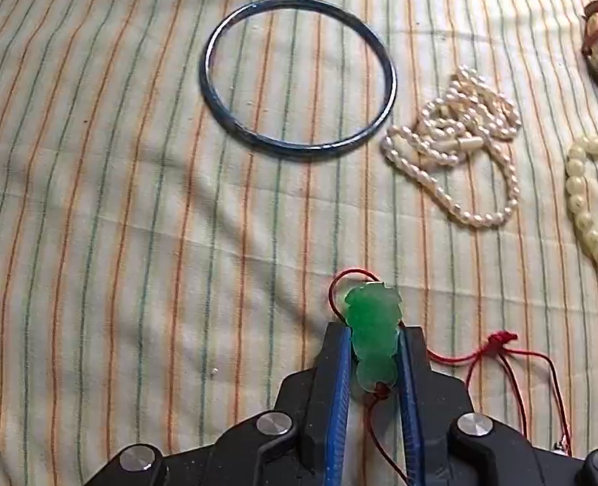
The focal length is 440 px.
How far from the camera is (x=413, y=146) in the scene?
5.60 inches

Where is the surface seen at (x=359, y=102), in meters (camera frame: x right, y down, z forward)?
(0.020, -0.048, 0.146)

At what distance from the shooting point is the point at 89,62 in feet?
0.443

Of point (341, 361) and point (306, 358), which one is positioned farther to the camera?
point (306, 358)

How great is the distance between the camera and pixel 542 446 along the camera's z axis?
0.122 meters

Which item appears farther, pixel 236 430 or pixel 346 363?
pixel 346 363

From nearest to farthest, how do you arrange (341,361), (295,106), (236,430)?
(236,430)
(341,361)
(295,106)

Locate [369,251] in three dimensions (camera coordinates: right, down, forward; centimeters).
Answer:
(2.1, 0.2, 13.3)

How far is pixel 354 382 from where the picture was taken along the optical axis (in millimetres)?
122

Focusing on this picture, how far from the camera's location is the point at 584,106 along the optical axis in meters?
0.166

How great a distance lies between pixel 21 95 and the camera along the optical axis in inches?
5.05

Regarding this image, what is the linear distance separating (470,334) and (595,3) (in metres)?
0.194

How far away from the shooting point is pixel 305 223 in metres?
0.132

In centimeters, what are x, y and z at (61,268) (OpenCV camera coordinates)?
(-7.1, 0.8, 11.8)

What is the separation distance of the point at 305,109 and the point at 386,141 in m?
0.029

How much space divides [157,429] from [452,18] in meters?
0.189

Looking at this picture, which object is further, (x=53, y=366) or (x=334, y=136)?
(x=334, y=136)

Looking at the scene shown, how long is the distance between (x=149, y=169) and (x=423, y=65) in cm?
10.7

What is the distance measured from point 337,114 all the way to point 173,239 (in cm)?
6.7

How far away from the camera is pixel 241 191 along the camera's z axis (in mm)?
132

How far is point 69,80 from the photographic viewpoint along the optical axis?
0.132 m

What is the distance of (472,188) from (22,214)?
14.9cm

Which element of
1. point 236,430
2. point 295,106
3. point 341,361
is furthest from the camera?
point 295,106
